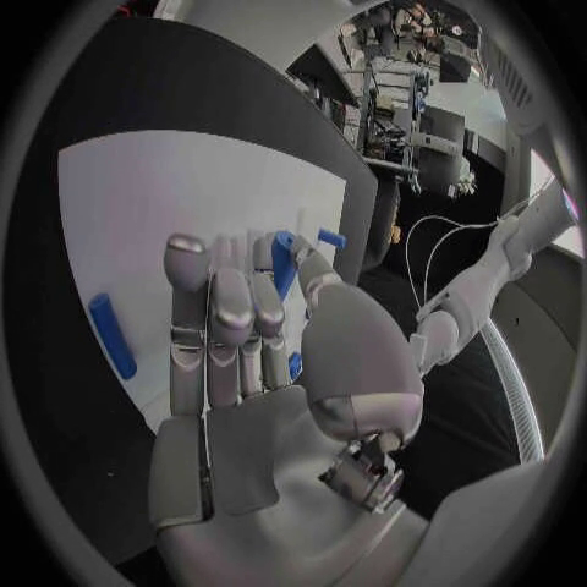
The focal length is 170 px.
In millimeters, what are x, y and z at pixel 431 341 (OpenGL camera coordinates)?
(281, -78, -248)

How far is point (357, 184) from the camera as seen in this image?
14.40 inches

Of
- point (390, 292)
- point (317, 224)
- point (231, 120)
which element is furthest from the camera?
point (390, 292)

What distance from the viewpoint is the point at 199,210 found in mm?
110

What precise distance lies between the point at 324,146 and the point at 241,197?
16.5 centimetres

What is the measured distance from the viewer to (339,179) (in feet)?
0.915

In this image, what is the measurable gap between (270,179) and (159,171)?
0.108 metres

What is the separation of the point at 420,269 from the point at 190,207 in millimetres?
3528

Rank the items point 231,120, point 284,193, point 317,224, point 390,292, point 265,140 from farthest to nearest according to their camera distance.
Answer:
point 390,292 → point 317,224 → point 284,193 → point 265,140 → point 231,120

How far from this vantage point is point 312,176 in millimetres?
210

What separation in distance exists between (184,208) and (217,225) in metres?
0.031

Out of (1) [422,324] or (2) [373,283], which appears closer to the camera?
(1) [422,324]

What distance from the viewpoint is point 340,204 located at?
1.026 ft

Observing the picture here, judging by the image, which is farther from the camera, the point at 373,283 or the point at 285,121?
the point at 373,283

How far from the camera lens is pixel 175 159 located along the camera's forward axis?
82 mm

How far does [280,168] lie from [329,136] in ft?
0.415

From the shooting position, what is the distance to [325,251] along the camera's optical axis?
31.2cm

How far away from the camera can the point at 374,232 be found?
1.340 meters

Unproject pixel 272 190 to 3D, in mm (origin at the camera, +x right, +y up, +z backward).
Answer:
(-18, 87, -161)

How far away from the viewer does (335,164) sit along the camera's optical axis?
25.3 cm

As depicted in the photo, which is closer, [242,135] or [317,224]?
[242,135]

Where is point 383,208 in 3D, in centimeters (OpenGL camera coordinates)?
(81.9, 58.7, -122.2)

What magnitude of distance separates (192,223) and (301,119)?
0.530 ft
